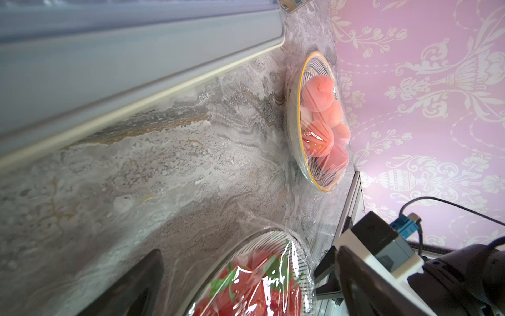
> What's the along-axis gap between the gripper tips and the plastic wrap at (318, 129)? Answer in a sentence.
Counting only the direction the gripper points, the plastic wrap at (318, 129) is ahead of the jaw tips by 6.5 inches.
> Is the plastic wrap at (318, 129) rightward of where the gripper currently is? Yes or no?
yes
